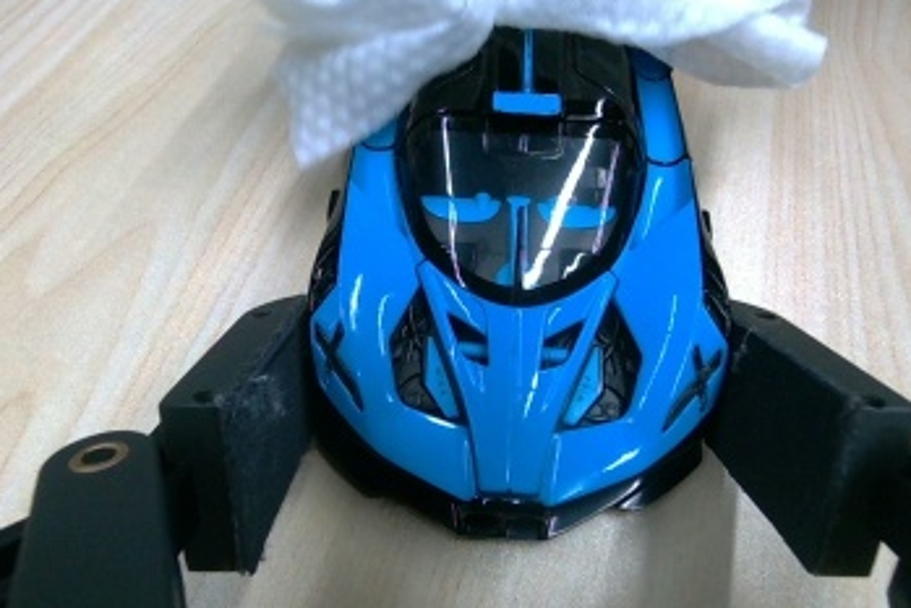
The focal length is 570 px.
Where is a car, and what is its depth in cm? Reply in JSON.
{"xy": [520, 317], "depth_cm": 7.8}
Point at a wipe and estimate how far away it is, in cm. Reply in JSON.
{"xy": [374, 35], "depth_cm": 8.5}
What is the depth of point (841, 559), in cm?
6.5
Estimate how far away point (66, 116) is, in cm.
14.1
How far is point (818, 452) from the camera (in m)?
0.065
